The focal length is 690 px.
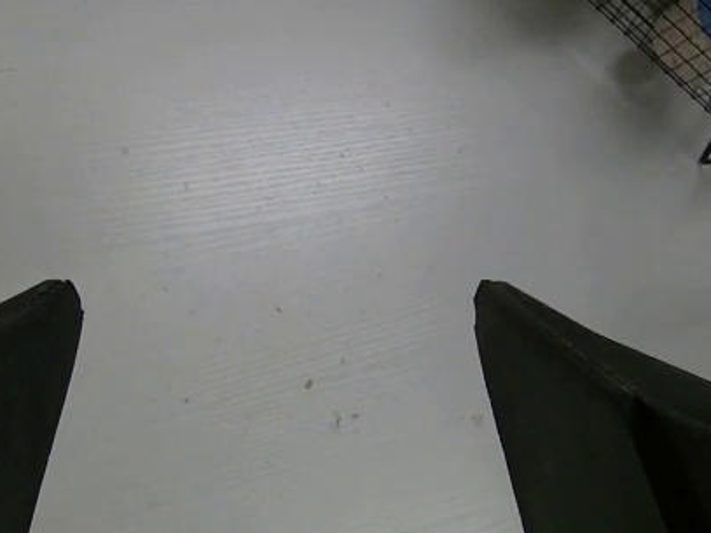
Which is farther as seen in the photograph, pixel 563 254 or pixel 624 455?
pixel 563 254

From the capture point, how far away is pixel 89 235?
37.8 centimetres

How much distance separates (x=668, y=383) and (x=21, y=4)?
41.8 centimetres

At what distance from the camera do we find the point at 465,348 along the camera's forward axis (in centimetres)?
44.2

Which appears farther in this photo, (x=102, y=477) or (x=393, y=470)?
(x=393, y=470)

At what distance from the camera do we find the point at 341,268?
0.424 metres

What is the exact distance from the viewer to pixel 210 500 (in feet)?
1.239

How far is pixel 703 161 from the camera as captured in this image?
52.8 cm

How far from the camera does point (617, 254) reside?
1.610 ft

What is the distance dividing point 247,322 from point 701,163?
0.365 meters

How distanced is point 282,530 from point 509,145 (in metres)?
0.288

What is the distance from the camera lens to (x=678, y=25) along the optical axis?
1.622 feet

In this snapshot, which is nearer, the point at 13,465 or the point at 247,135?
the point at 13,465

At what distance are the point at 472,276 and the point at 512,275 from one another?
30 millimetres

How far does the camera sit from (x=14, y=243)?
36.4 cm

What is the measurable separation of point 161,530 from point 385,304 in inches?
7.09

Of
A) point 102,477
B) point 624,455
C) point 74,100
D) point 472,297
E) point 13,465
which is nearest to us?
point 624,455

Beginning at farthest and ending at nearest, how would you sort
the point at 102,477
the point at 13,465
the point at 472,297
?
the point at 472,297, the point at 102,477, the point at 13,465

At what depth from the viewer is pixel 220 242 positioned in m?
0.402

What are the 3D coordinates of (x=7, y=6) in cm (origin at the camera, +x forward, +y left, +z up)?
(38.3, 20.8, 15.6)

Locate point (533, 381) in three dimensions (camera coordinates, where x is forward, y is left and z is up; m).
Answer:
(0.118, -0.030, -0.019)

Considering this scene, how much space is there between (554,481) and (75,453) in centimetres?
31.4

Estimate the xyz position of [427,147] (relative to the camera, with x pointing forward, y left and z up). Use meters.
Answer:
(0.457, -0.047, 0.080)
